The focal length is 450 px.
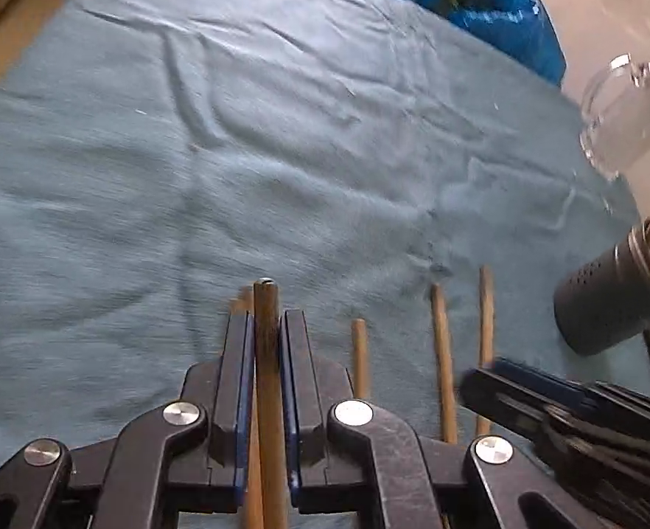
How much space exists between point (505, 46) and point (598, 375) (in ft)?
1.55

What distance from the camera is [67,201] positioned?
21.0cm

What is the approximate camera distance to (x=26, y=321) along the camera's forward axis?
0.580 ft

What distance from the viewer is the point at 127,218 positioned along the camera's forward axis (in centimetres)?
22.3

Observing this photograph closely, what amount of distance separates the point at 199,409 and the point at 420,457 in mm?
43

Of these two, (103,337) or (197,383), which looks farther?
(103,337)

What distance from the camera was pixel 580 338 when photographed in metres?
0.33

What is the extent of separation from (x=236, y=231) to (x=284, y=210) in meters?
0.04

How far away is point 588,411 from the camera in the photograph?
18.8 cm

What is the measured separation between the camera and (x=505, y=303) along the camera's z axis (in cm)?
32.4

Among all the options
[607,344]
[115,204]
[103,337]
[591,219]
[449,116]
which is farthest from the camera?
[591,219]

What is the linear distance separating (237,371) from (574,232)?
0.42 metres

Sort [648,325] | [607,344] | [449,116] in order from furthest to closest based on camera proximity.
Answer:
[449,116], [607,344], [648,325]

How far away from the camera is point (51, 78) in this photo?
0.23m

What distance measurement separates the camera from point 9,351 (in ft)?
0.55

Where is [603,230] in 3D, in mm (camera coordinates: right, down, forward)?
(321, -28, 449)

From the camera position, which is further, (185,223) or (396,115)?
(396,115)

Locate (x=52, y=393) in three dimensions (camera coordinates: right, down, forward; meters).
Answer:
(-0.118, 0.062, 0.171)

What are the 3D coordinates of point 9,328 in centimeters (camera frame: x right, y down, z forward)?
(-14.3, 3.4, 17.1)

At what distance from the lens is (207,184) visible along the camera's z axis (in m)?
0.25

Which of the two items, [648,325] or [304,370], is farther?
[648,325]

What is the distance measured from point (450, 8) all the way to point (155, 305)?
0.80 m
